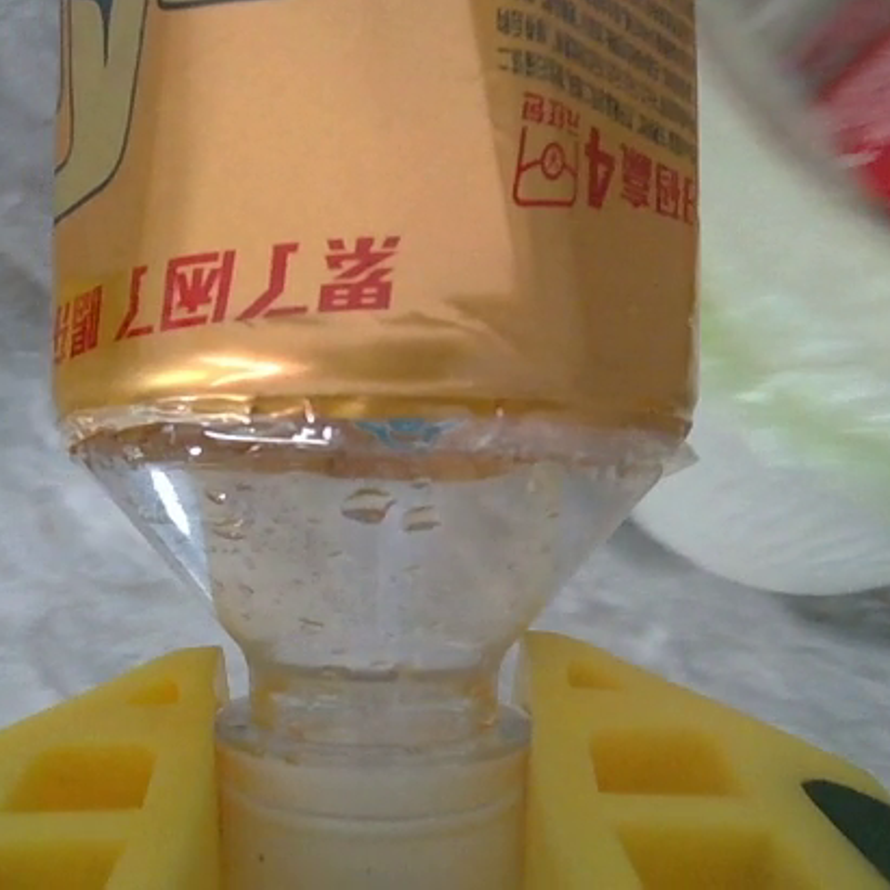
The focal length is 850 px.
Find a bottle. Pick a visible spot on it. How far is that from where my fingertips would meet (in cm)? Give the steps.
Where the fingertips would meet: pixel (367, 691), depth ≈ 9.3 cm
Bottle: pixel (377, 230), depth ≈ 6.1 cm
Ahead = object depth - fingertip depth = 6.1 - 9.3 = -3.2 cm
Right of the fingertips ≈ 0.0 cm
Down from the fingertips ≈ -4.6 cm
Straight-line distance = √(ahead² + right² + down²) = √((-3.2)² + 0.0² + (-4.6)²) = 5.6 cm
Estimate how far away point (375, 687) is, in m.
0.067
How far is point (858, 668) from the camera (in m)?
0.403
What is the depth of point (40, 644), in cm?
44.7
